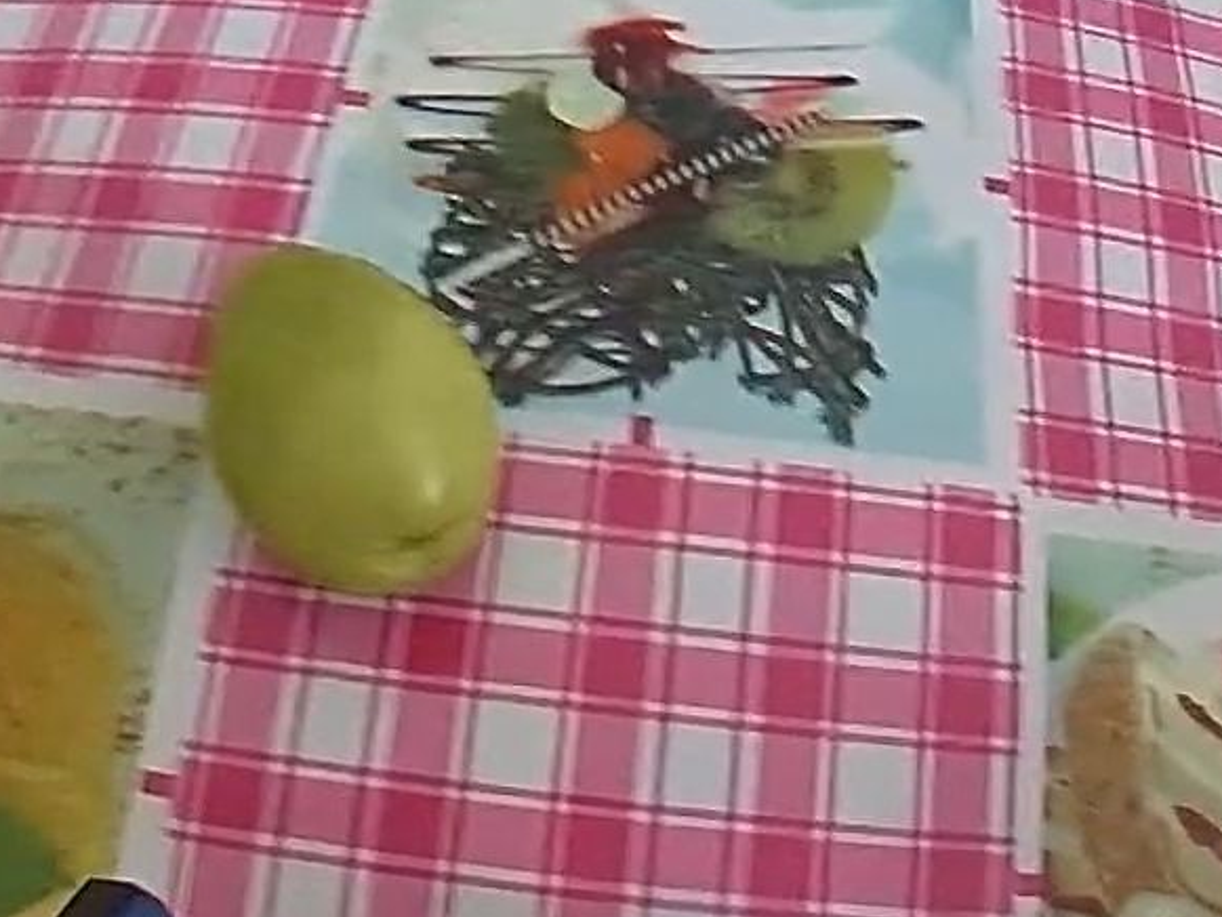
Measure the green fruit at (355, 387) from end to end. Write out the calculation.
Physical size ~ 4.3 cm
Opposite edges: (324, 584), (374, 269)
Size in pixels = sqrt((374 - 324)**2 + (584 - 269)**2) = 319 px
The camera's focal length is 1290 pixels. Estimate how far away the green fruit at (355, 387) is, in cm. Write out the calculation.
Depth = focal length * physical size / size in pixels = 1290 * 4.3 / 319 = 17.4 cm
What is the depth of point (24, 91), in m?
0.21
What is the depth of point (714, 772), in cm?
18.2
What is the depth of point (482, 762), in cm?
17.8
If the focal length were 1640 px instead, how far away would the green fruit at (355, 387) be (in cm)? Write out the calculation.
Depth = focal length * physical size / size in pixels = 1640 * 4.3 / 319 = 22.1 cm
